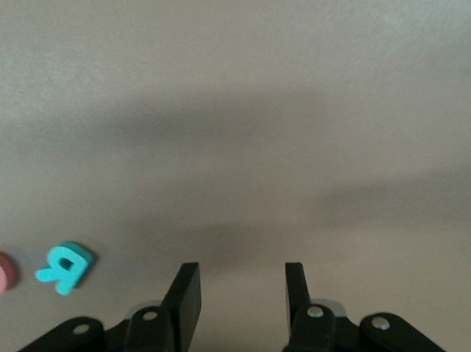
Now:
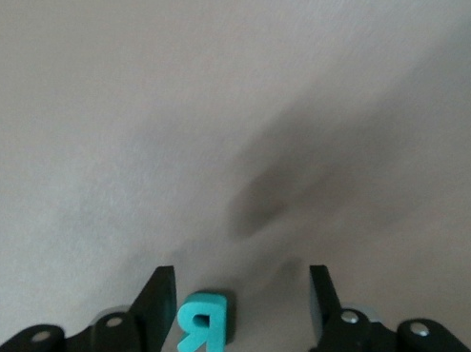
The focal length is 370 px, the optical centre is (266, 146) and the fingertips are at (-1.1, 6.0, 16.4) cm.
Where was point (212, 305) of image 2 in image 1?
[79, 256]
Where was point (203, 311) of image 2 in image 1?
[70, 258]
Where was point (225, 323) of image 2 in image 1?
[82, 274]
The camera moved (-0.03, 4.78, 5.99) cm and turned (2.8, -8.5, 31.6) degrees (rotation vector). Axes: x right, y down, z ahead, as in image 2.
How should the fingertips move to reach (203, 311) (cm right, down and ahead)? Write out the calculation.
Match in image 1: (70, 258)
Lens distortion: small
Without the rotation = (70, 258) rotated by (-2.8, 8.5, -31.6) degrees = (217, 341)
Parallax in y = 341 - 311 = 30 px
Pixels from centre = 341 - 146 = 195 px
Depth = (focal length * move down - pixels from centre * move ahead) / parallax = (370 * 4.78 - 195 * 5.99) / 30 = (1768.6 - 1168.05) / 30 = 600.55 / 30 = 20.0 cm
Right of the camera = (x - centre x) * depth / focal length = (203 - 266) * 20.0 / 370 = -3.4 cm
Down from the camera = (y - centre y) * depth / focal length = (311 - 146) * 20.0 / 370 = 8.9 cm
From the fingertips = (right, down, depth) - fingertips = (-3.4, 8.9, 20.0) - (-1.1, 6.0, 16.4) = (-2.3, 2.9, 3.6) cm
If I closed now, would that point be between the fingertips? no
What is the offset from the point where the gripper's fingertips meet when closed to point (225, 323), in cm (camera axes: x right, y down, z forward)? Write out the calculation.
Match in image 1: (82, 274)
Lens distortion: small
Without the rotation = (82, 274) rotated by (-2.8, 8.5, -31.6) degrees = (235, 350)
Parallax in y = 350 - 323 = 27 px
Pixels from centre = 350 - 146 = 204 px
Depth = (focal length * move down - pixels from centre * move ahead) / parallax = (370 * 4.78 - 204 * 5.99) / 27 = (1768.6 - 1221.96) / 27 = 546.64 / 27 = 20.2 cm
Right of the camera = (x - centre x) * depth / focal length = (225 - 266) * 20.2 / 370 = -2.2 cm
Down from the camera = (y - centre y) * depth / focal length = (323 - 146) * 20.2 / 370 = 9.7 cm
From the fingertips = (right, down, depth) - fingertips = (-2.2, 9.7, 20.2) - (-1.1, 6.0, 16.4) = (-1.1, 3.7, 3.8) cm
If I closed now, would that point be between the fingertips? no
